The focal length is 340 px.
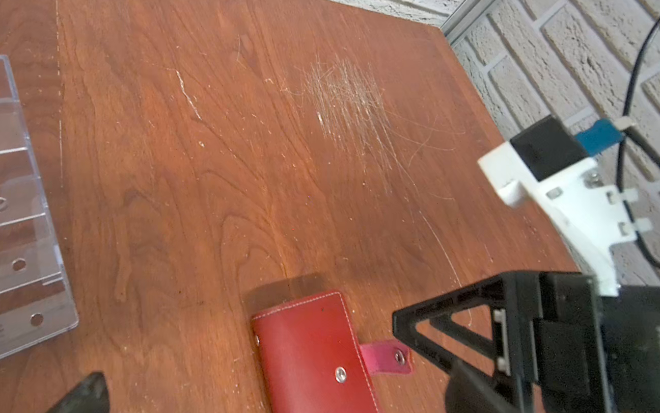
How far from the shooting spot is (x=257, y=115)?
0.332 meters

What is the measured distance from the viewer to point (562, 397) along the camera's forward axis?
0.171m

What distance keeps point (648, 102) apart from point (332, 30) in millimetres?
412

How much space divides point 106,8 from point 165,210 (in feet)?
0.651

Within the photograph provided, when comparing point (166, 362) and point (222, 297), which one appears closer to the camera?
point (166, 362)

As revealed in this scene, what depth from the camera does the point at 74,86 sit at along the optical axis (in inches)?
9.47

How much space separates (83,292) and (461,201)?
1.337 feet

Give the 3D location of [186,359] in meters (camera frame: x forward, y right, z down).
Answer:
(0.216, -0.095, 0.093)

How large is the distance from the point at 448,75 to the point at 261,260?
463 mm

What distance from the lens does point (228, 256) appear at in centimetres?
25.8

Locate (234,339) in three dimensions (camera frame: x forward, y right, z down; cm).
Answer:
(23.8, -6.9, 8.7)

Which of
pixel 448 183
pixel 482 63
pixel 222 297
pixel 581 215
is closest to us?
pixel 581 215

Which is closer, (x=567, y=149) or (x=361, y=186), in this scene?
(x=567, y=149)

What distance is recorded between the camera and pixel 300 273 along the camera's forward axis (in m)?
0.288

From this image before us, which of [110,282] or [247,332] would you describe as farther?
[247,332]

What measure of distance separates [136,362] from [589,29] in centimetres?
66.8

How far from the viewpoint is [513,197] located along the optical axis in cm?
21.8

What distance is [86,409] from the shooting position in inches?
2.97

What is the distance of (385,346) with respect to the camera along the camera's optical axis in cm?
27.6

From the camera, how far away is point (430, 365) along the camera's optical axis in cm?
32.3

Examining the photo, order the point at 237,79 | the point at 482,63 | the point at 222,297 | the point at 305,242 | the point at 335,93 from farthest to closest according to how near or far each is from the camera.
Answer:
the point at 482,63 > the point at 335,93 > the point at 237,79 > the point at 305,242 > the point at 222,297

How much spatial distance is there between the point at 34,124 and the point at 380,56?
16.80 inches

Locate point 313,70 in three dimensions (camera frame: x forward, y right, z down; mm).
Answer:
(407, -23, -153)
